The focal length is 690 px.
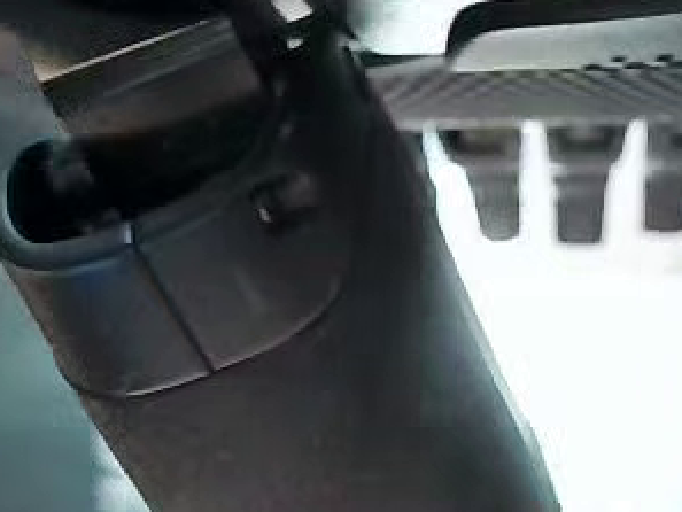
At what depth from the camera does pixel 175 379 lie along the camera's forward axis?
6.7 centimetres

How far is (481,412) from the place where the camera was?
0.07m

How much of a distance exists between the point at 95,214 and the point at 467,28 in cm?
3.7

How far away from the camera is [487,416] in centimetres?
7.0

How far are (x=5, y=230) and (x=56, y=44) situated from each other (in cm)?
1.7

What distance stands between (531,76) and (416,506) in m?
0.05

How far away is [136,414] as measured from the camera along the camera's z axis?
6.9cm

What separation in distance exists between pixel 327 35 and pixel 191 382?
0.109 ft

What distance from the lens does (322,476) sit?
6.9cm

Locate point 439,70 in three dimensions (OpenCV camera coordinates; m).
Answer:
(0.011, -0.020, 0.077)

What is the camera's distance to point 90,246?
64 mm

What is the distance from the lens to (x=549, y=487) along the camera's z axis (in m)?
0.08

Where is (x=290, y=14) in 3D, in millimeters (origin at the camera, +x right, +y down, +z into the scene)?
(-4, -20, 65)

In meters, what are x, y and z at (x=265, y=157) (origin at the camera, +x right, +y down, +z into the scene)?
(-0.006, -0.008, 0.063)

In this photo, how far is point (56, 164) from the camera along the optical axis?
69mm

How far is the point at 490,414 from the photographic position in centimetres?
7.1
